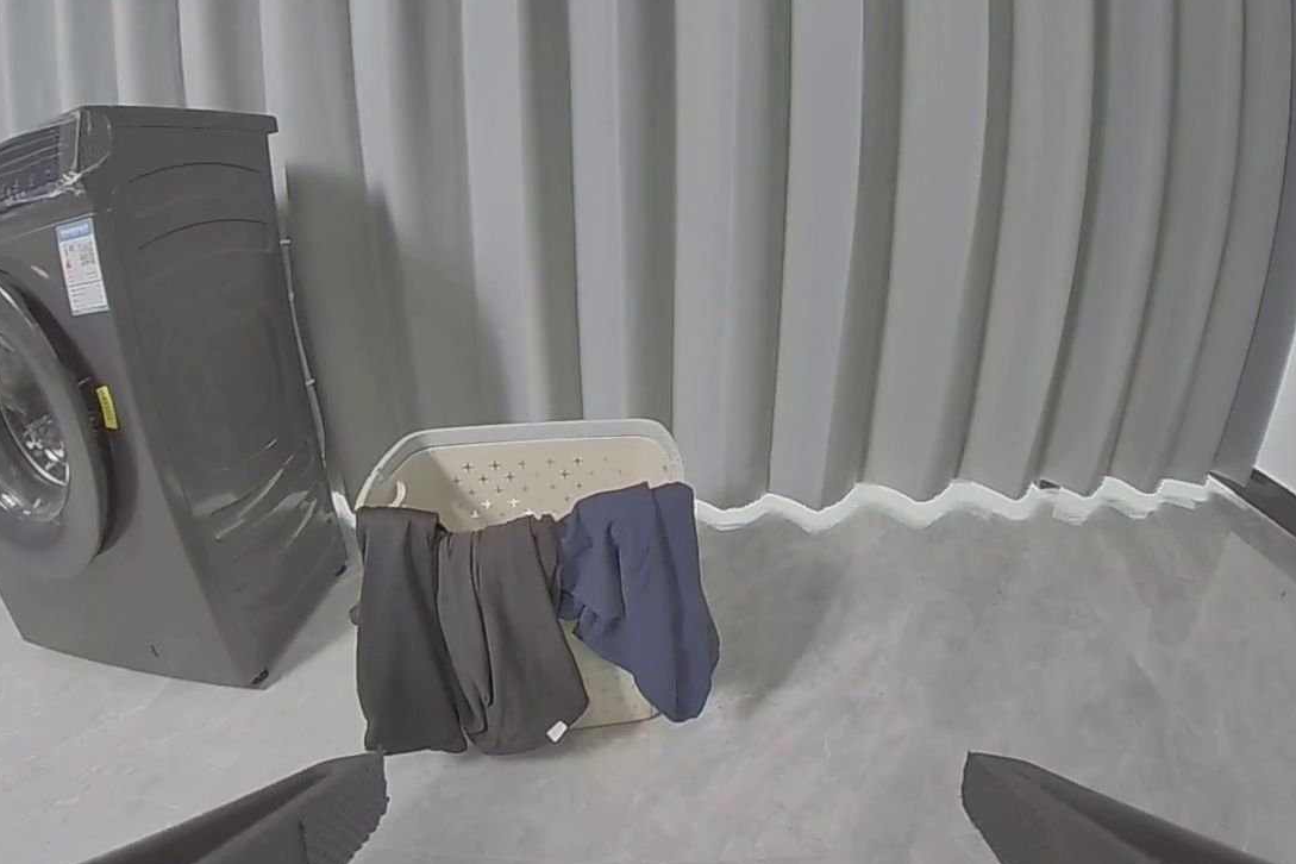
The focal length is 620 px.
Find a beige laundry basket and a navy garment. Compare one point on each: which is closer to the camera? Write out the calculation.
Beige laundry basket: pixel (464, 473), depth ≈ 87.3 cm
Navy garment: pixel (631, 594), depth ≈ 63.1 cm
Depths: 63.1 < 87.3
Closer: navy garment
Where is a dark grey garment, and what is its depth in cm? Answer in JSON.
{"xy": [520, 689], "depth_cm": 65.1}
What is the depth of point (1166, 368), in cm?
114.3
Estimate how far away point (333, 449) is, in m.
1.152
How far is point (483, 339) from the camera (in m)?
1.183
